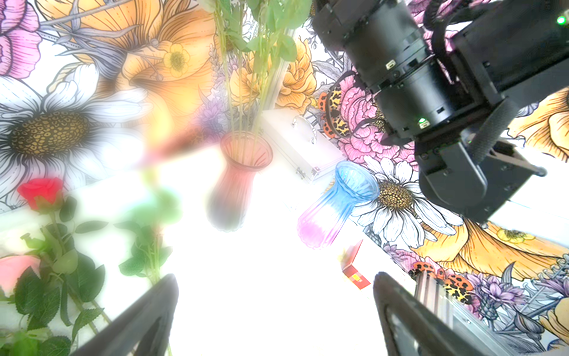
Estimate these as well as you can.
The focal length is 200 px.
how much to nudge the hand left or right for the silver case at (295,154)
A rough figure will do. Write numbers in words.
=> right by five centimetres
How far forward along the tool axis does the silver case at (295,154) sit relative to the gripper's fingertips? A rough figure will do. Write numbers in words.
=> forty-three centimetres
